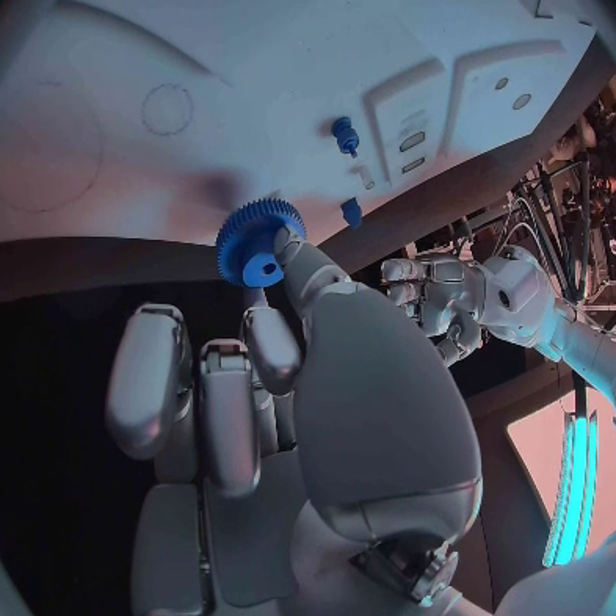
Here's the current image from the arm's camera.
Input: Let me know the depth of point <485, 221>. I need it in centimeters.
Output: Maybe 94.4 cm.
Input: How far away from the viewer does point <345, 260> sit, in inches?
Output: 19.3 in or so.
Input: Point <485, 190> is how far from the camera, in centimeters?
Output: Looks like 33.6 cm.
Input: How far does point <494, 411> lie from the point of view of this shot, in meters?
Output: 1.788 m, roughly.
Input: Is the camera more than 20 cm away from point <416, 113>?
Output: nope
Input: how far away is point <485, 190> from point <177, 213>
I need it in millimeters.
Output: I'd say 538 mm.
